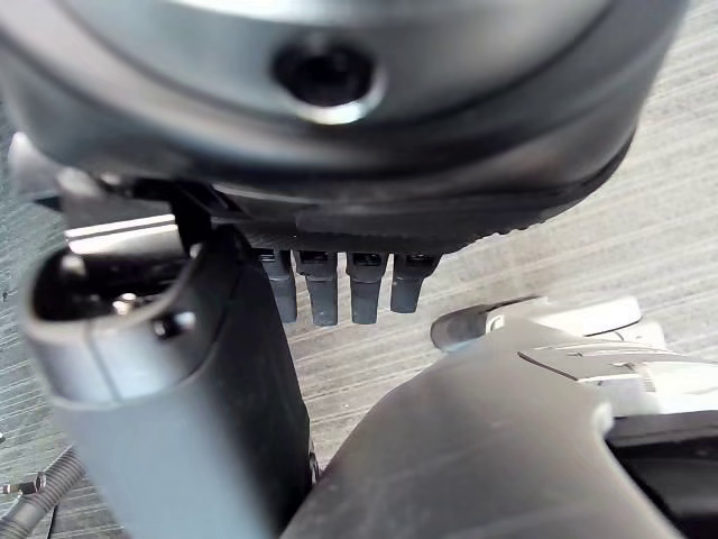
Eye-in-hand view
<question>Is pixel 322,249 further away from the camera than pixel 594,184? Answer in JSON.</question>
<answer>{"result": true}</answer>
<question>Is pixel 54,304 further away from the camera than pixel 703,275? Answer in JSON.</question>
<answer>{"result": false}</answer>
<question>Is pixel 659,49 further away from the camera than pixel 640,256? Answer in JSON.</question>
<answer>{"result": false}</answer>
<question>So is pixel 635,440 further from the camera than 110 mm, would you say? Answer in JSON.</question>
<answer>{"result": false}</answer>
